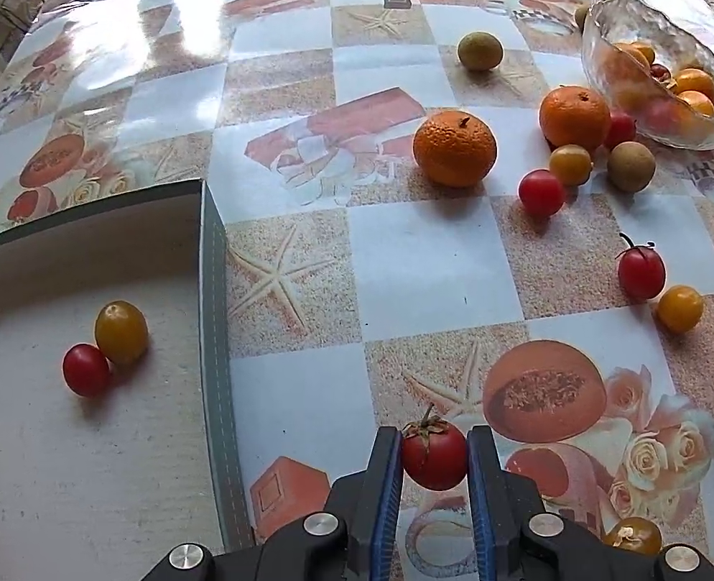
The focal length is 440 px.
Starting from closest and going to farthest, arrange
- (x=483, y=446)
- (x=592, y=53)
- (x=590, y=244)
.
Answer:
(x=483, y=446) < (x=590, y=244) < (x=592, y=53)

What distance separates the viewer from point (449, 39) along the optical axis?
0.26 m

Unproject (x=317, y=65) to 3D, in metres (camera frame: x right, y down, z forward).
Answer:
(-0.029, -0.135, 0.243)

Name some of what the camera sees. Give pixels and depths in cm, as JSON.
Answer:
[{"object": "white tray", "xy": [72, 482], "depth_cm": 14.1}, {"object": "dark yellow tomato", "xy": [633, 536], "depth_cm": 11.4}]

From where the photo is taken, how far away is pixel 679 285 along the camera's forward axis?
0.16 m

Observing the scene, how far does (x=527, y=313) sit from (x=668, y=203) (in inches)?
4.74

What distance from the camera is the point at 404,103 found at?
22.7 cm

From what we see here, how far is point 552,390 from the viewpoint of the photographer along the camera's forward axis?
0.16 m

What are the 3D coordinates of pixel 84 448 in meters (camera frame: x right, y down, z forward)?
(-0.114, 0.059, 0.147)

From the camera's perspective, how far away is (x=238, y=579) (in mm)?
66

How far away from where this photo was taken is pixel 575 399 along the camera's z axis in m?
0.15

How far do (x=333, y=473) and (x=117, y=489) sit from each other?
8.7cm

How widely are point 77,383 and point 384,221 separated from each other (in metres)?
0.14

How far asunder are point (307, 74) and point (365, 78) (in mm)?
35

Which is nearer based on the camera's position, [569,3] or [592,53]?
[592,53]

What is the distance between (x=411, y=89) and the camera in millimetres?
232

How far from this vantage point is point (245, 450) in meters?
0.15

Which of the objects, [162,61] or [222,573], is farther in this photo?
[162,61]
